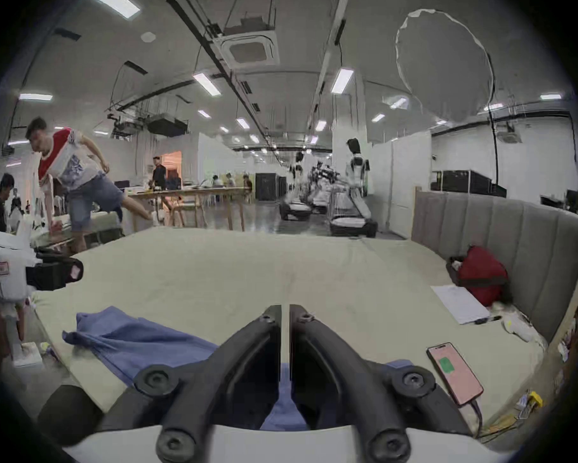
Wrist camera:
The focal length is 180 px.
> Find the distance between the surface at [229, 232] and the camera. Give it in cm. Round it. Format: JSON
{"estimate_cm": 116}
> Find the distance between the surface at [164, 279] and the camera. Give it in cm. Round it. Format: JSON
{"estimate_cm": 51}
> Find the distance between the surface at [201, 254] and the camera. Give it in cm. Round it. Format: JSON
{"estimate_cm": 75}
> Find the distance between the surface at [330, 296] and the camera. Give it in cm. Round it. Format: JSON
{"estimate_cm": 49}
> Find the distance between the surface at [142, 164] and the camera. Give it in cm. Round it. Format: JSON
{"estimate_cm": 565}
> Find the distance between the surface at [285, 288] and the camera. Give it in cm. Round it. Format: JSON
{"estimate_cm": 53}
